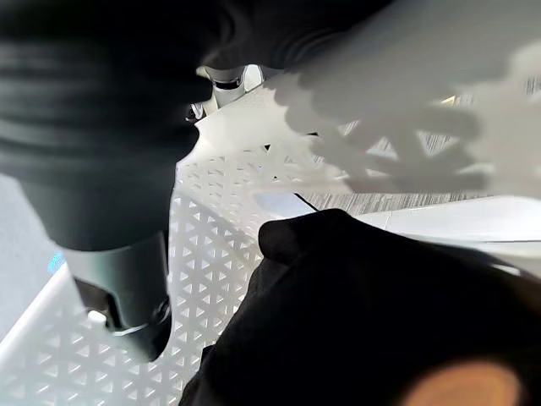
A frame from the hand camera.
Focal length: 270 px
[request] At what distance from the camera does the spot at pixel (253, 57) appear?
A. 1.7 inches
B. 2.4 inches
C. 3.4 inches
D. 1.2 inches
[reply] C
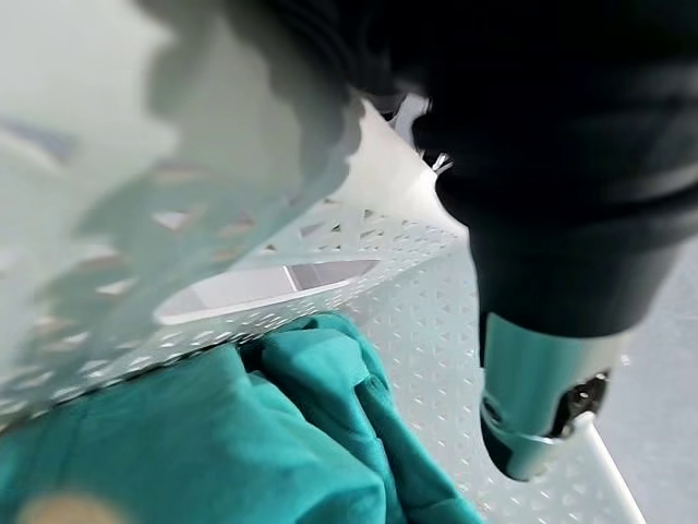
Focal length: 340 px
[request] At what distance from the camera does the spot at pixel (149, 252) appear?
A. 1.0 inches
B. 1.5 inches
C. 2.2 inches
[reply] C
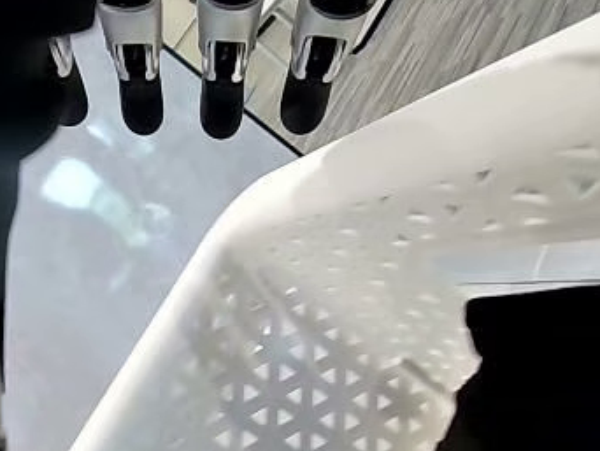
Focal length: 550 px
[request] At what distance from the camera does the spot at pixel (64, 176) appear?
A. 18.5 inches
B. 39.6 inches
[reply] A
